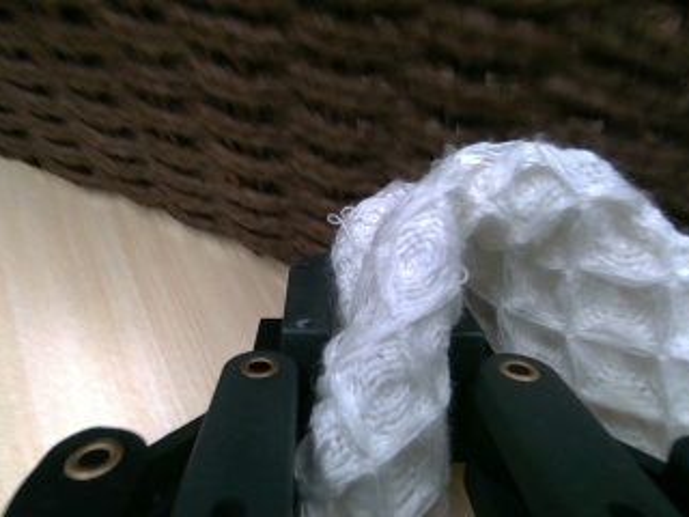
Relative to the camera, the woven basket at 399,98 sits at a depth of 9.3 centimetres.
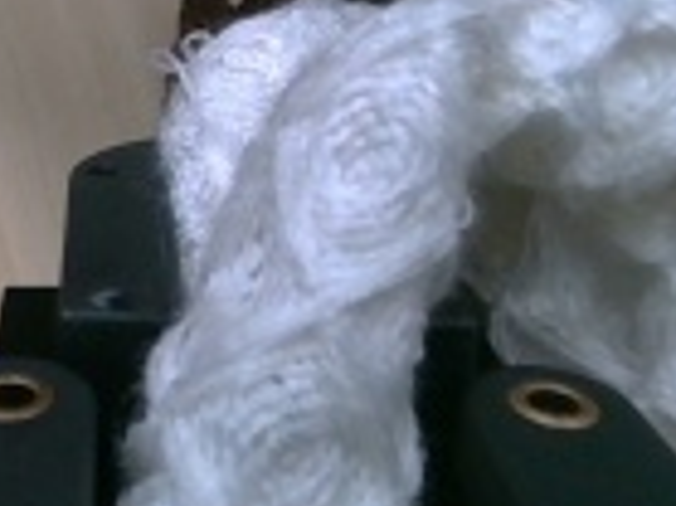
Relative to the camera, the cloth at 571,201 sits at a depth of 8.4 centimetres.
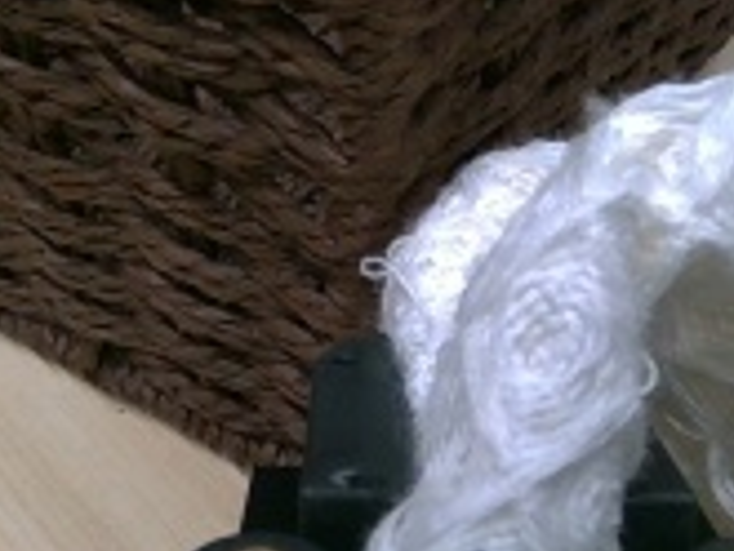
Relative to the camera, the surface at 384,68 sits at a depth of 11.6 centimetres.
